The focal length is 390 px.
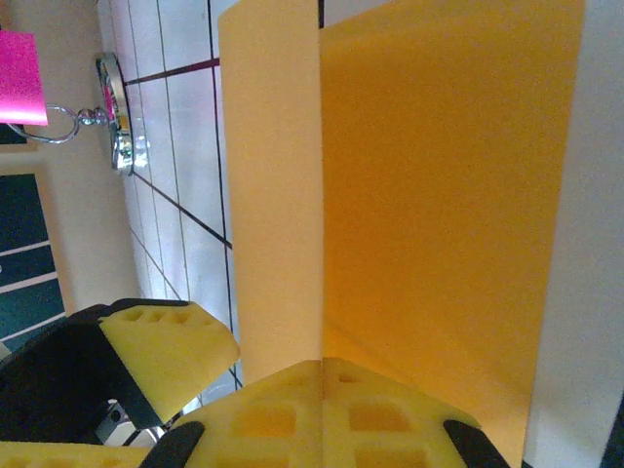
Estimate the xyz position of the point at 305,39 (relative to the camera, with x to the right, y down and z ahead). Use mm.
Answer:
(-2, -64, 123)

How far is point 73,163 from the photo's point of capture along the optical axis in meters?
0.581

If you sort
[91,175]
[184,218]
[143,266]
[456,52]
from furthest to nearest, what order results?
[91,175] → [143,266] → [184,218] → [456,52]

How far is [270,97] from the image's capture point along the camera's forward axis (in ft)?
0.491

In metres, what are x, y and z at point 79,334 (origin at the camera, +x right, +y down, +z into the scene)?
(-0.105, 0.044, 0.172)

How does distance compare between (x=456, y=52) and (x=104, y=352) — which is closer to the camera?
(x=456, y=52)

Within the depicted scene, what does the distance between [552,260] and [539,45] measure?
41mm

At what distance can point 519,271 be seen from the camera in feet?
0.267

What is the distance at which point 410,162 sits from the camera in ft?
0.331

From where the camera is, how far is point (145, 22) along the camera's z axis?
0.987ft

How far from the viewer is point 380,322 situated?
0.404 feet

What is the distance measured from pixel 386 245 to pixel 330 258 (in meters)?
0.031

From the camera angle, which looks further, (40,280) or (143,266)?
(40,280)

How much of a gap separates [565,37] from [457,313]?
0.204 feet

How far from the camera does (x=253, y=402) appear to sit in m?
0.071

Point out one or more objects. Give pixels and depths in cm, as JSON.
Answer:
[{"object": "paper", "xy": [429, 195], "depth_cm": 9.8}]

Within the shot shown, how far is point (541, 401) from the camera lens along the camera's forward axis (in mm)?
82

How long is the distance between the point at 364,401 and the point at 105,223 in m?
0.660
